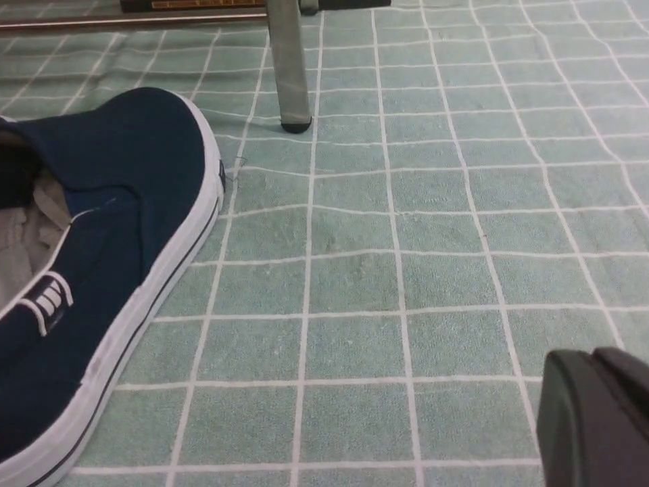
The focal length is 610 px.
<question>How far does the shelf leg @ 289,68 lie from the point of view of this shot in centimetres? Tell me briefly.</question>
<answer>About 39.0 centimeters from the camera.</answer>
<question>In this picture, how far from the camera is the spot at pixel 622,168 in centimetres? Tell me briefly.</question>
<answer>37.1 centimeters or so.</answer>
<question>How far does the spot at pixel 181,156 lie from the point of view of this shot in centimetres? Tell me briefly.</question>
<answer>Looks like 33.7 centimeters.</answer>
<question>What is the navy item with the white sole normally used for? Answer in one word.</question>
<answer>Walking</answer>
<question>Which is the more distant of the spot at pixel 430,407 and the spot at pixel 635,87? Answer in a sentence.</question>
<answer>The spot at pixel 635,87 sits farther back.</answer>
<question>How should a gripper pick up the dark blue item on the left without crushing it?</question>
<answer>Grip its edge gently</answer>
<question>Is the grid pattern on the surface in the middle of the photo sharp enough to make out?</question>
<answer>Yes, the lines are clear</answer>
